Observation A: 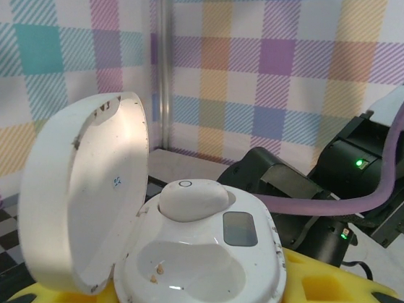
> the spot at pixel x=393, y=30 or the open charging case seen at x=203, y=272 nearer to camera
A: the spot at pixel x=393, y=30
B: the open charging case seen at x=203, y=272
B
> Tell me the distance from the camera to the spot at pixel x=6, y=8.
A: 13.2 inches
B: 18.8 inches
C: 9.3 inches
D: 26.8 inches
B
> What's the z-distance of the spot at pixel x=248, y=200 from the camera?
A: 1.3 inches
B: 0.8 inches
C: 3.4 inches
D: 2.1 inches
C
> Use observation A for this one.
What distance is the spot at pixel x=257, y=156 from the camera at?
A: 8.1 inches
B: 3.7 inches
A
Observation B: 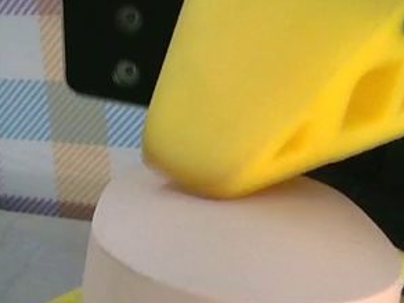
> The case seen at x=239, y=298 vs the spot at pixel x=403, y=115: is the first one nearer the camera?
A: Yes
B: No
A
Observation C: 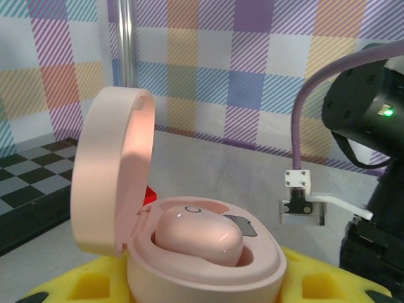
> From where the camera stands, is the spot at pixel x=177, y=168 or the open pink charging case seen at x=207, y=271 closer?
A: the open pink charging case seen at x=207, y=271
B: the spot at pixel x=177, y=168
A
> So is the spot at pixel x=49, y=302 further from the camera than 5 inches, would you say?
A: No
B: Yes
A
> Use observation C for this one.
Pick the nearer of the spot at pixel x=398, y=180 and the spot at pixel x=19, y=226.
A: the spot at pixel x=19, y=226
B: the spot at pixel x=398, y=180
B
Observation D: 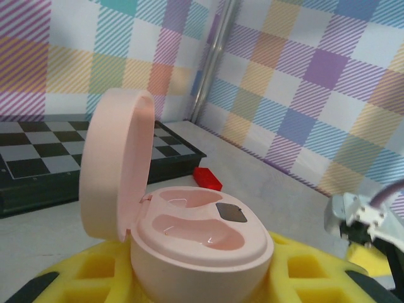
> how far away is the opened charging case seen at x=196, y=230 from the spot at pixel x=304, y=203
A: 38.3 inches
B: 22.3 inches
B
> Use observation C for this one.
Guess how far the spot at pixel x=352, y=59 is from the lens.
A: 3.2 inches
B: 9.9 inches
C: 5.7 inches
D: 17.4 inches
C
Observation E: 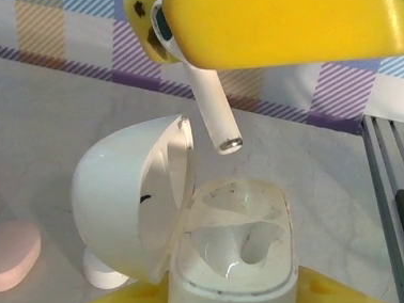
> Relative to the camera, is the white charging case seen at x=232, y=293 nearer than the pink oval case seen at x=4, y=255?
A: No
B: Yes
B
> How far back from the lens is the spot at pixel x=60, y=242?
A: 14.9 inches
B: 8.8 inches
A
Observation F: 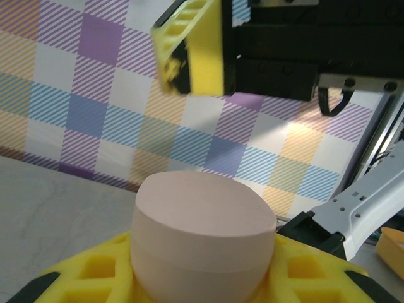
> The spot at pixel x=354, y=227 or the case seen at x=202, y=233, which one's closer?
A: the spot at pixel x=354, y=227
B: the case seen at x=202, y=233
B
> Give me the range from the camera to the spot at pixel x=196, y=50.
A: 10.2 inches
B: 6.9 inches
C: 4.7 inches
C
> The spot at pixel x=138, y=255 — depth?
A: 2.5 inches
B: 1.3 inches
A
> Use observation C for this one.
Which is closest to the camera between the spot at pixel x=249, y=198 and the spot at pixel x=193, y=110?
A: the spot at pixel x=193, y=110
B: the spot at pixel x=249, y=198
B
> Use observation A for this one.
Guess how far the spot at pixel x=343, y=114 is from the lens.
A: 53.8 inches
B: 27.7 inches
B
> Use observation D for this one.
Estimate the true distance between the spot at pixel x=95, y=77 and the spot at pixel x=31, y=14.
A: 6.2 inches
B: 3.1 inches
A
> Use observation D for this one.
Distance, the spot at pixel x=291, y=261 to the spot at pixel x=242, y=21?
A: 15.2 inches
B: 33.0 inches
B
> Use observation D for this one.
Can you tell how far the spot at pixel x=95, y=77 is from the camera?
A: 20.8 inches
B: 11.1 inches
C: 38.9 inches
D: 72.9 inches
A
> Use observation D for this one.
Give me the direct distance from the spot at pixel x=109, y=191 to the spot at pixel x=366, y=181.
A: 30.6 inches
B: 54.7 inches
A
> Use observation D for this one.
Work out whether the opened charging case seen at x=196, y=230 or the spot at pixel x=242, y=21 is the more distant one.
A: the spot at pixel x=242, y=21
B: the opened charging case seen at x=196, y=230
A
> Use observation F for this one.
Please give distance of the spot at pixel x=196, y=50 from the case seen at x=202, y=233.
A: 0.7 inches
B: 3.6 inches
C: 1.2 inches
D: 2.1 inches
B
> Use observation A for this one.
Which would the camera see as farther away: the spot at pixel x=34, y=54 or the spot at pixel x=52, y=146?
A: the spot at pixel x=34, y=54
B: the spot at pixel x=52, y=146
A
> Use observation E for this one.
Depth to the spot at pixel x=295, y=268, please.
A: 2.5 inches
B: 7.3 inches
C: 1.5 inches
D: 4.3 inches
A
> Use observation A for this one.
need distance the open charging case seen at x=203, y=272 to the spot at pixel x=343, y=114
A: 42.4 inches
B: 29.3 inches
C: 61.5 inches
B
